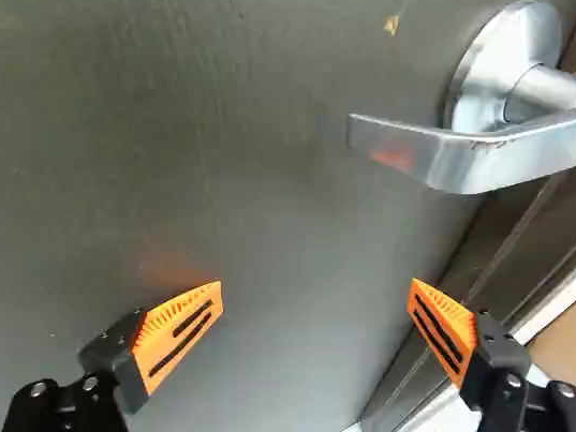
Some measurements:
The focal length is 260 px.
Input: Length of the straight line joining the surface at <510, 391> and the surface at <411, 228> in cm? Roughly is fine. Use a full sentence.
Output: The actual distance between the surface at <510, 391> and the surface at <411, 228> is close to 14 cm.
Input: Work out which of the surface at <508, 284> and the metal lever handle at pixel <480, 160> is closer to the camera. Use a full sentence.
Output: Of the surface at <508, 284> and the metal lever handle at pixel <480, 160>, the lower depth value goes to the metal lever handle at pixel <480, 160>.
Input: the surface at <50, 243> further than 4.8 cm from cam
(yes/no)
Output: yes
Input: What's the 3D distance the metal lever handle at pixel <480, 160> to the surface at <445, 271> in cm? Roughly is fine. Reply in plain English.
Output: Straight-line distance, the metal lever handle at pixel <480, 160> to the surface at <445, 271>: 27 cm.
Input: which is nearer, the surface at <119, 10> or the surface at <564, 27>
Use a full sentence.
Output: Of the surface at <564, 27> and the surface at <119, 10>, the one nearer the lens is the surface at <119, 10>.
